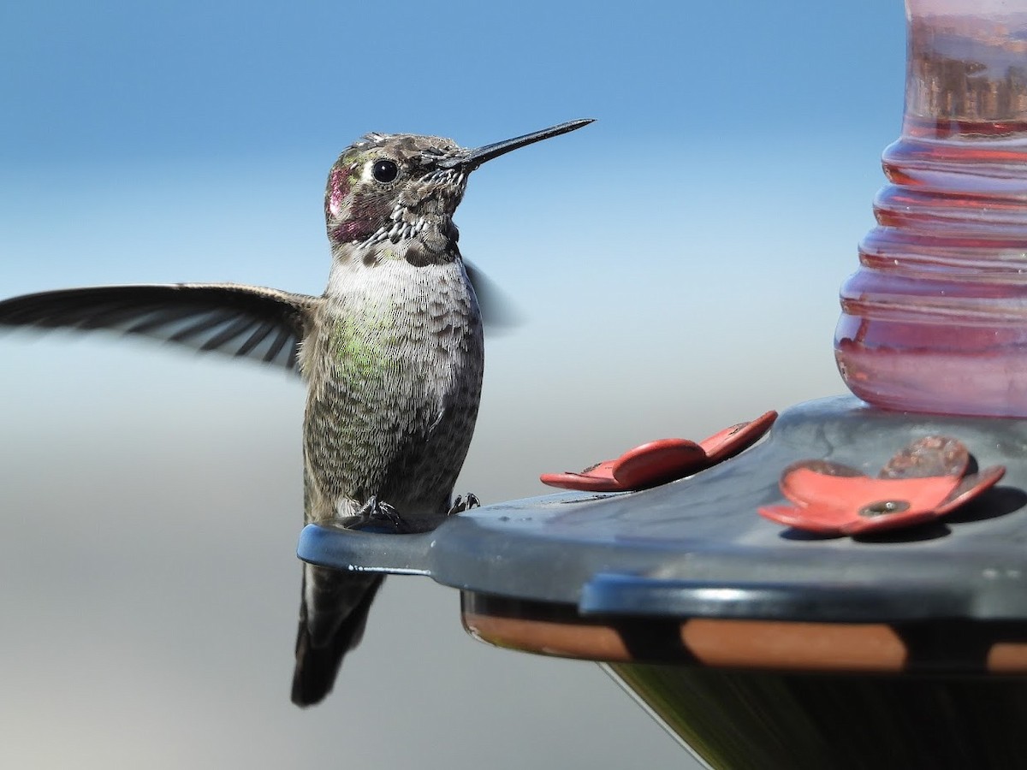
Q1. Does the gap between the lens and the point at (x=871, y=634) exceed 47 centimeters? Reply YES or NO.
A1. NO

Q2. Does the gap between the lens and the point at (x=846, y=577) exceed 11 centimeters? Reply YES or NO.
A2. YES

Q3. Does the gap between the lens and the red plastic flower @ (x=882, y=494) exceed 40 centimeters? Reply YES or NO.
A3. NO

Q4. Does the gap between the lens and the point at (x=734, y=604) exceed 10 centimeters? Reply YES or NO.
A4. YES

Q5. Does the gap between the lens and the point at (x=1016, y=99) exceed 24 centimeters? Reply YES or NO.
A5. YES

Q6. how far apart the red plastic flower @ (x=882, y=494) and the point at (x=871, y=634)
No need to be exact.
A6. 0.02 meters

